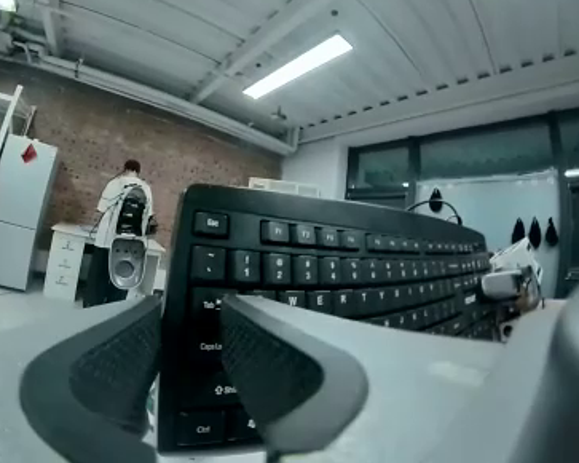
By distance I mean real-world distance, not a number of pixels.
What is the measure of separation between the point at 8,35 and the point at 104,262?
9.028 feet

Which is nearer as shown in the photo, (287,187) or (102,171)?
(102,171)

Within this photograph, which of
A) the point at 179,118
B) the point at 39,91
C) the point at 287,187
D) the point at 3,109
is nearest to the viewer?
the point at 3,109

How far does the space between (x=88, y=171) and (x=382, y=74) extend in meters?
3.609

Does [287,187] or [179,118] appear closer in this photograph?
[179,118]

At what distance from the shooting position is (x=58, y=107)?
5.607 feet

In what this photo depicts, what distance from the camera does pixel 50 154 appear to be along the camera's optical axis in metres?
1.415

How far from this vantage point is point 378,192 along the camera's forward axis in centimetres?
349.9

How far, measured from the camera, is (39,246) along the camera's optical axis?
1.814m

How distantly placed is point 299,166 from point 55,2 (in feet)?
13.197

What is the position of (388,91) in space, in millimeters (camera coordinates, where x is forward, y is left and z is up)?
(2711, -1289, 1569)

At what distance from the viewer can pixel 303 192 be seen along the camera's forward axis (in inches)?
139.31

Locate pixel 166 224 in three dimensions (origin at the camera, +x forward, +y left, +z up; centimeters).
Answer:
(299.5, 163.0, 5.1)

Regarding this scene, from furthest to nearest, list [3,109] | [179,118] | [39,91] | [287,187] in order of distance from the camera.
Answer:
[287,187] → [179,118] → [39,91] → [3,109]

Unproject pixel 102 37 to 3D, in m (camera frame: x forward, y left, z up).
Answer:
(1.528, 1.881, 2.111)

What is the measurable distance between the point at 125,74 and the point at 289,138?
9.336 feet

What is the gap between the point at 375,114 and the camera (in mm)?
3108

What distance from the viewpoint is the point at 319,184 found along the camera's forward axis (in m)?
3.790

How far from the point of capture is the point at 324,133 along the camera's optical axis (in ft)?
12.093

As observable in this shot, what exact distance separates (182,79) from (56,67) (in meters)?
1.647

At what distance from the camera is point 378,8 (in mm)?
1511

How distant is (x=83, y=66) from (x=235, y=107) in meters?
2.253
